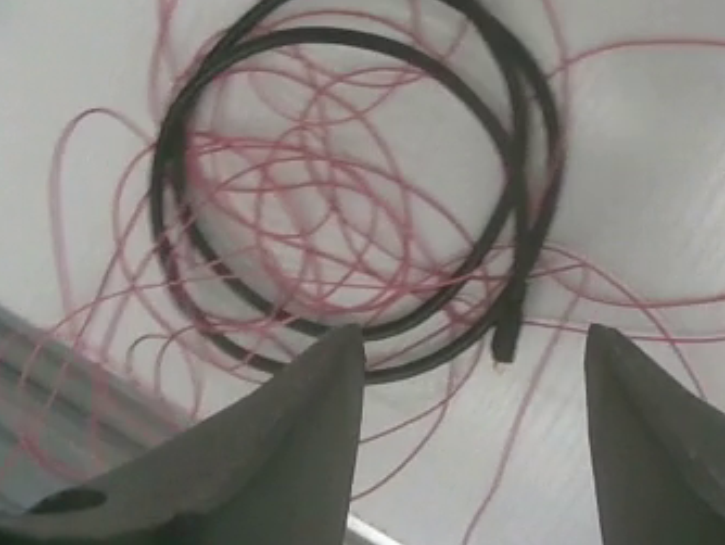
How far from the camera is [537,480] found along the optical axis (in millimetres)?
315

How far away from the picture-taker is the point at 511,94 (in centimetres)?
28.4

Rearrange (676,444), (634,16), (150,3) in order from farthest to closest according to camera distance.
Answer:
1. (150,3)
2. (634,16)
3. (676,444)

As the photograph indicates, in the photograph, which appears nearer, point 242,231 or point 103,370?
point 242,231

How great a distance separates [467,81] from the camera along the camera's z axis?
0.969 feet

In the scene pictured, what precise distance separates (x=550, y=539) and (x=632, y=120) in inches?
6.29

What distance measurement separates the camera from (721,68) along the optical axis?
0.872ft

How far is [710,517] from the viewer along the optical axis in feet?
0.225

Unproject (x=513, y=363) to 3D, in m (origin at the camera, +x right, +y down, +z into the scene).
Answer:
(0.056, 0.034, 0.309)

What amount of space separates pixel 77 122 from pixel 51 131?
0.013 m

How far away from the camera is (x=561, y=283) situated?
0.976ft

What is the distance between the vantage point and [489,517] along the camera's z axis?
12.75 inches

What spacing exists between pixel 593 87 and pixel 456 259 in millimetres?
78

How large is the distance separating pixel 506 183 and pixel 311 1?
97mm

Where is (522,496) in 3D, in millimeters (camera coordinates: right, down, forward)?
(61, 85, 318)

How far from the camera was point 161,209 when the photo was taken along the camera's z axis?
33.9cm

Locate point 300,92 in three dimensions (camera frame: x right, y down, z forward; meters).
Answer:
(-0.022, -0.066, 0.316)

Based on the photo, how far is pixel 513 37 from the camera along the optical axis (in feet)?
0.927

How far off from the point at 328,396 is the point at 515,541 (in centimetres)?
22.9

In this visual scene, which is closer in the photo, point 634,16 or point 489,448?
point 634,16

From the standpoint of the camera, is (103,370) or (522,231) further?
(103,370)

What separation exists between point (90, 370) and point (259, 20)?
0.162 meters

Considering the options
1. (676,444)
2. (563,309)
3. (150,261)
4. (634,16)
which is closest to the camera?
(676,444)
